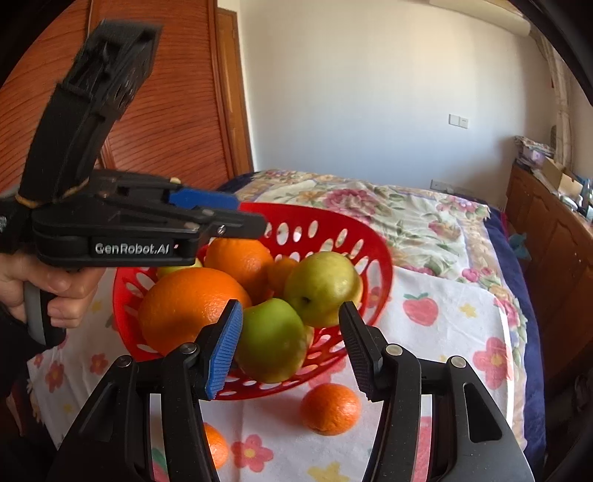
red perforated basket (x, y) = [333, 219]
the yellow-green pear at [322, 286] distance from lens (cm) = 14.8
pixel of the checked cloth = can't see any checked cloth
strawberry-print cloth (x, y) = [444, 315]
